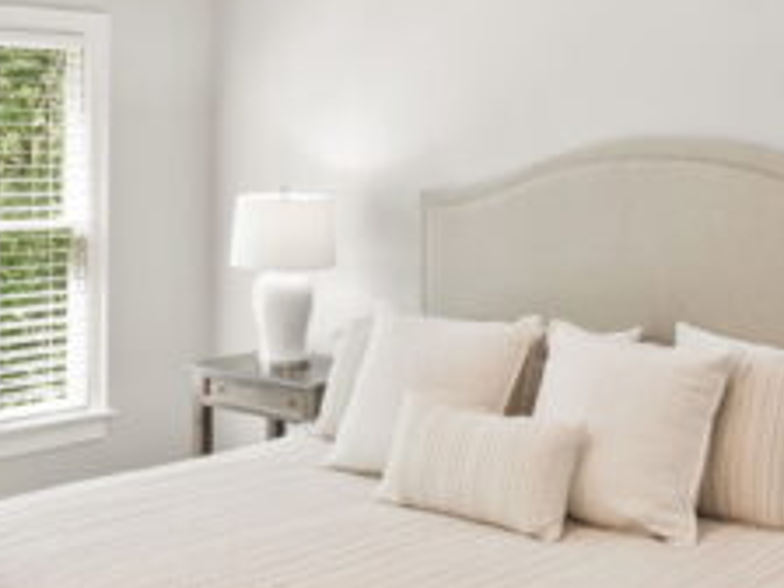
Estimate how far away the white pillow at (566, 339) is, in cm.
365.6
